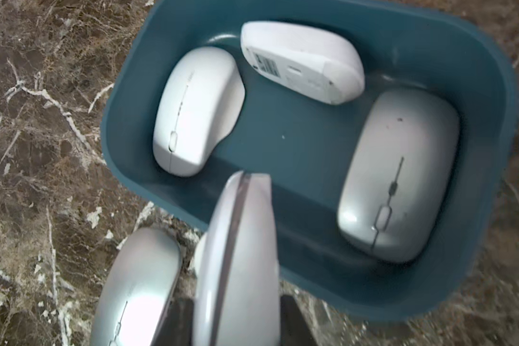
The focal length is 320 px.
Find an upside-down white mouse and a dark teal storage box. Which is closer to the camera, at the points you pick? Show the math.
Upside-down white mouse: at (304, 65), depth ≈ 21.9 cm
Dark teal storage box: at (483, 94), depth ≈ 18.6 cm
Compare the depths: 18.6 < 21.9
Closer: dark teal storage box
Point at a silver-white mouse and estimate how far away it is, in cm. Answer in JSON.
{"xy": [240, 232], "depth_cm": 7.5}
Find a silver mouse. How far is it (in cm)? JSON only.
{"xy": [398, 173], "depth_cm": 20.5}
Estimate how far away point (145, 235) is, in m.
0.266
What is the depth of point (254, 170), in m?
0.265
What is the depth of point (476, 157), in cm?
18.1
